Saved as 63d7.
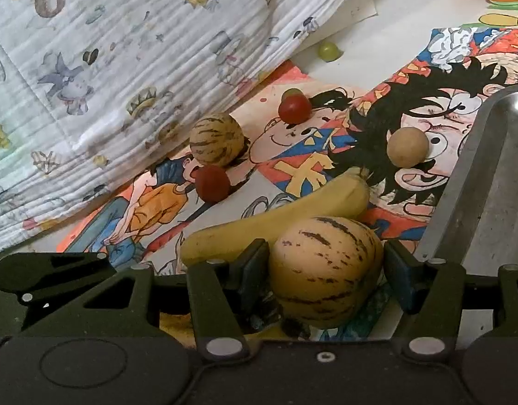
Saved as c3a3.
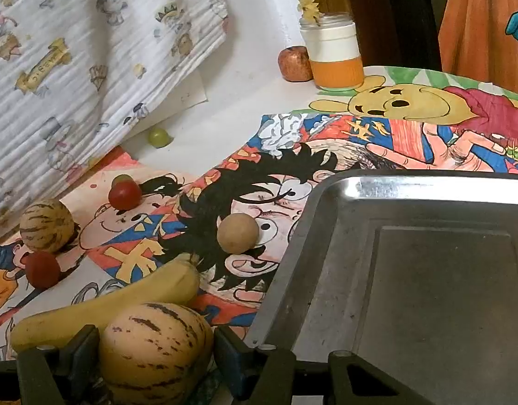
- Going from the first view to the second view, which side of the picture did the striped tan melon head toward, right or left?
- Left.
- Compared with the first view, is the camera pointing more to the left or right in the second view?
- Right.
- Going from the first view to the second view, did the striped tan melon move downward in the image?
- Yes.
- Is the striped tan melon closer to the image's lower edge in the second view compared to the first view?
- Yes.
